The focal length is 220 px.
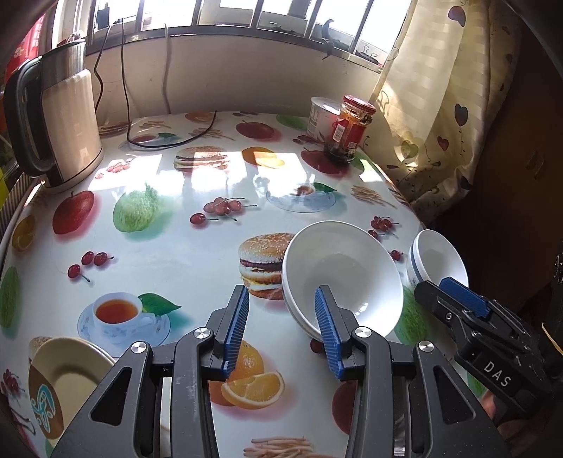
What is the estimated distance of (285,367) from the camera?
0.567 ft

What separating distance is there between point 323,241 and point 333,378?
0.135 metres

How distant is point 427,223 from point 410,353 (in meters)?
0.645

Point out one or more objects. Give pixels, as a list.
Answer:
- beige plate (66, 376)

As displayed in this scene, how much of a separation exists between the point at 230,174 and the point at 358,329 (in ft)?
0.948

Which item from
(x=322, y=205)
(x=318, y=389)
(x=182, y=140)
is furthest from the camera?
(x=182, y=140)

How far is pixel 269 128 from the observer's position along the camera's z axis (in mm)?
440

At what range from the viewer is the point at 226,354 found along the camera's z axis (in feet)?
0.229

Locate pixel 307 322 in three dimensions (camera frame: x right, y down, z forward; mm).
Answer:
(17, 54, 128)

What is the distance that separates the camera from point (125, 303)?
0.547 ft

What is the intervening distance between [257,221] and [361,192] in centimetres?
20.9

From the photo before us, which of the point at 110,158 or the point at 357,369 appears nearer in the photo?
the point at 357,369

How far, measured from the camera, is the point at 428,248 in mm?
249

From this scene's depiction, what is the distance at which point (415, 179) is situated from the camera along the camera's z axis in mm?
520

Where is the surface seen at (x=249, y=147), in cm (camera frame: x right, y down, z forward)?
(-5.6, -16.3, 37.0)

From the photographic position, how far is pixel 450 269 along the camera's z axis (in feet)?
0.799

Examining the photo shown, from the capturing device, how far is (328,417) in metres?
0.148

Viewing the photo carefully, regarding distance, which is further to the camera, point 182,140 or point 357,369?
point 182,140
